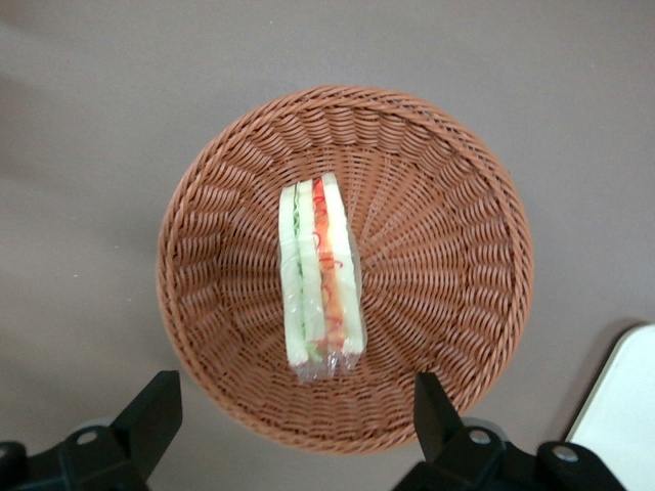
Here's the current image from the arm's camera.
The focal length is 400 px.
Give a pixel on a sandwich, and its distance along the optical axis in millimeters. (x=319, y=277), 262 mm
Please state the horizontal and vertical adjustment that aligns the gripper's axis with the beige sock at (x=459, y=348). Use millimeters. This image doesn't seem to have a beige sock in it.
